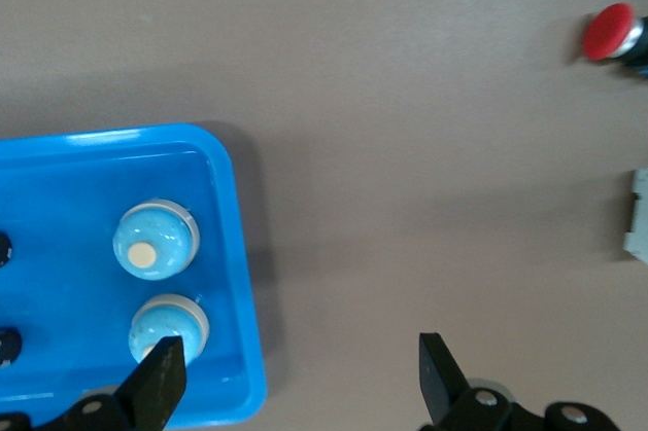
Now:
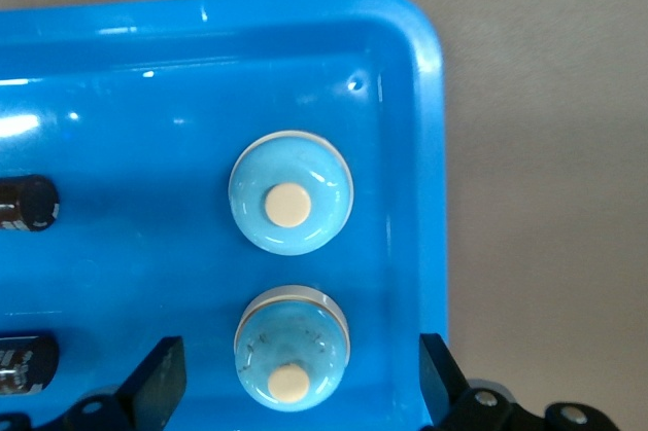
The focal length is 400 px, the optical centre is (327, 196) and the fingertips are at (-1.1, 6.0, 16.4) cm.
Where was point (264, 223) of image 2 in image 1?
[130, 265]
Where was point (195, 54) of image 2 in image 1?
[82, 157]
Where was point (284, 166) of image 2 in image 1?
[140, 230]
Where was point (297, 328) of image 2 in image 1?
[161, 323]
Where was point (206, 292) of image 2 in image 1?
[113, 300]
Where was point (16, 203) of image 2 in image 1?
out of view
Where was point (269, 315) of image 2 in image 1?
[146, 315]
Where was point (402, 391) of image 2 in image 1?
[244, 359]
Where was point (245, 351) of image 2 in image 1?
[132, 337]
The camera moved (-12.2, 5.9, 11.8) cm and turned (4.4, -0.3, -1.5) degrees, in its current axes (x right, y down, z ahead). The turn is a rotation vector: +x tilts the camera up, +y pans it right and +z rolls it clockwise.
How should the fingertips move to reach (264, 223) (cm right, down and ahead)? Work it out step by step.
Match in image 1: (130, 265)
Lens distortion: small
Without the rotation = (130, 265) rotated by (-4.4, 0.3, 1.5) degrees = (127, 292)
Shift in x = 127 − 264 = -137 px
Pixels from centre = 127 − 327 = -200 px
Depth = (focal length × move right − pixels from centre × move ahead) / shift = (400 × (-12.2) − (-200) × 11.8) / (-137) = (-4880 − (-2360)) / (-137) = -2520 / (-137) = 18.4 cm
Right of the camera = (x − centre x) × depth / focal length = (264 − 327) × 18.4 / 400 = -2.9 cm
Down from the camera = (y − centre y) × depth / focal length = (223 − 196) × 18.4 / 400 = 1.2 cm
Offset = (right, down, depth) − fingertips = (-2.9, 1.2, 18.4) − (-1.1, 6.0, 16.4) = (-1.8, -4.8, 2.0) cm
Between the fingers? no
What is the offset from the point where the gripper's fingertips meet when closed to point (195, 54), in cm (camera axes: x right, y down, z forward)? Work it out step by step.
Match in image 1: (82, 157)
Lens distortion: small
Without the rotation = (82, 157) rotated by (-4.4, 0.3, 1.5) degrees = (87, 182)
Shift in y = 182 − 54 = 128 px
Pixels from centre = 182 − 196 = -14 px
Depth = (focal length × move down − pixels from centre × move ahead) / shift = (400 × 5.9 − (-14) × 11.8) / 128 = (2360 − (-165.2)) / 128 = 2525.2 / 128 = 19.7 cm
Right of the camera = (x − centre x) × depth / focal length = (195 − 327) × 19.7 / 400 = -6.5 cm
Down from the camera = (y − centre y) × depth / focal length = (54 − 196) × 19.7 / 400 = -7.0 cm
Offset = (right, down, depth) − fingertips = (-6.5, -7.0, 19.7) − (-1.1, 6.0, 16.4) = (-5.4, -13.0, 3.3) cm
Between the fingers? no
